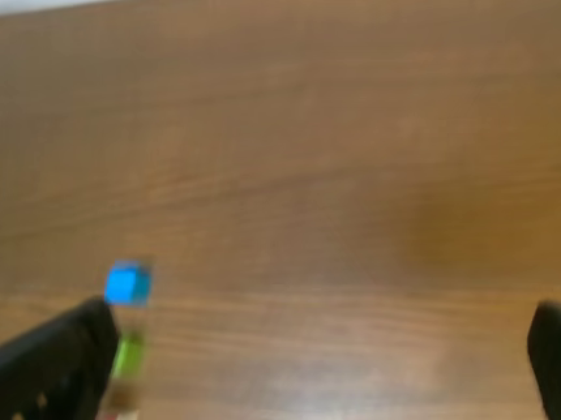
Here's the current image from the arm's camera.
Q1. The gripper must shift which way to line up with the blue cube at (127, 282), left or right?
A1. Left

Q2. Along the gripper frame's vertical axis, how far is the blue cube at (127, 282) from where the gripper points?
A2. 17.4cm down

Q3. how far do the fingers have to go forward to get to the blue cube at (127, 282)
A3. Approximately 21.2cm

